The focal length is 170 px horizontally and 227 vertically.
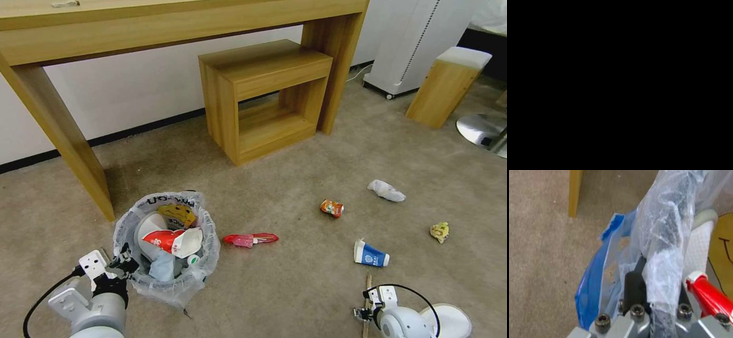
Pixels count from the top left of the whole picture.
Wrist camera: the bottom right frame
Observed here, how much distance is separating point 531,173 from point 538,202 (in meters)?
0.131

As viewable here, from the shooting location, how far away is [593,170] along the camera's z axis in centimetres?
81.2

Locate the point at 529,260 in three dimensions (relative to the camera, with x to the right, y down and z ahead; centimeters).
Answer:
(-25.6, 1.4, 50.4)

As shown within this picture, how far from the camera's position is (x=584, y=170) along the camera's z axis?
0.793 m

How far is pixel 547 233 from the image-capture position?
0.567 meters

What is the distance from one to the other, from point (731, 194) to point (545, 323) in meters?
0.427

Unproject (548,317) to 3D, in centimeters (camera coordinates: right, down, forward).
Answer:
(-17.9, 11.9, 43.4)

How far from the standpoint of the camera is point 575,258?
546 millimetres

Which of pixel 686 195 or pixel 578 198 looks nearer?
pixel 686 195

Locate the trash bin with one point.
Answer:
(676, 212)

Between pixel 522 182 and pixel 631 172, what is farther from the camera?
pixel 631 172

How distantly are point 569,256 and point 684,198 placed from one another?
1.545ft

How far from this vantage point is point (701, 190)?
0.444ft

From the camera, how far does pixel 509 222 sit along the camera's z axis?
555 millimetres

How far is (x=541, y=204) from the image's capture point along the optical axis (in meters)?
0.625

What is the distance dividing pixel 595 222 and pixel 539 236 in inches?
7.42

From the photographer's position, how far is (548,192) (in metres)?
0.663
